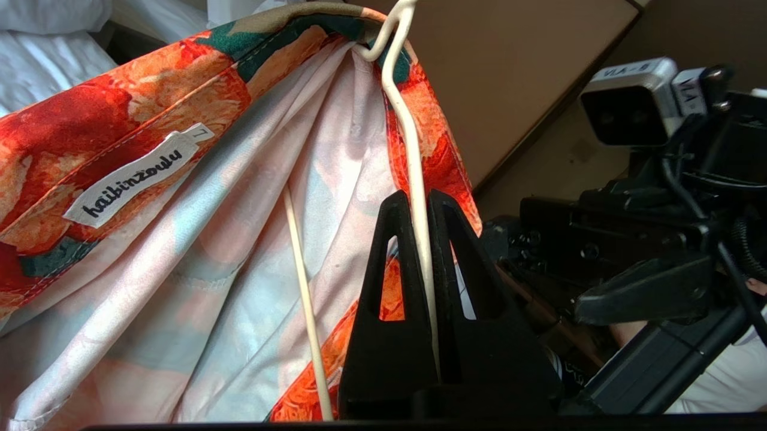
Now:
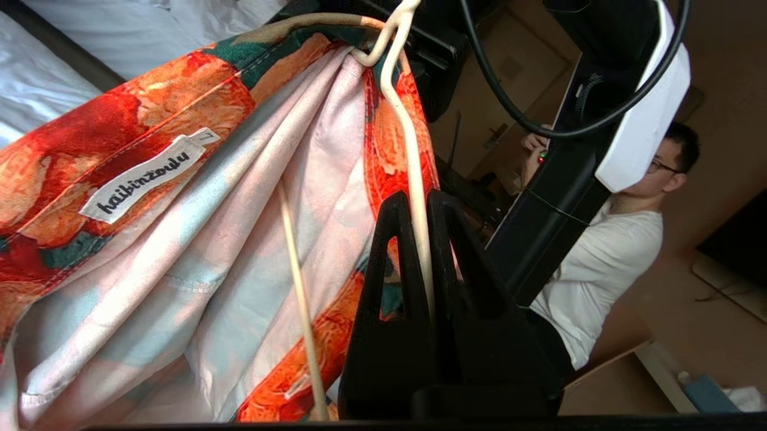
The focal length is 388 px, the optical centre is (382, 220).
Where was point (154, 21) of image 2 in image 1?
hidden
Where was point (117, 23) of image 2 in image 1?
hidden
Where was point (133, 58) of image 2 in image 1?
hidden
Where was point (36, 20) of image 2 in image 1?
hidden
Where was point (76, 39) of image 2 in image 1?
hidden
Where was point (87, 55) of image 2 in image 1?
hidden
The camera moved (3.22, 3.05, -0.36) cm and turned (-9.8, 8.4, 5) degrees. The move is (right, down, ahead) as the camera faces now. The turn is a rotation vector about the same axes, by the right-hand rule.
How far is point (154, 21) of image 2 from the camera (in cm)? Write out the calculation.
In image 1: hidden, so can't triangulate
Estimated depth ~ 102.5 cm
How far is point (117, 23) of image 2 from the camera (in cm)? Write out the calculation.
In image 1: hidden, so can't triangulate
Estimated depth ~ 103.2 cm
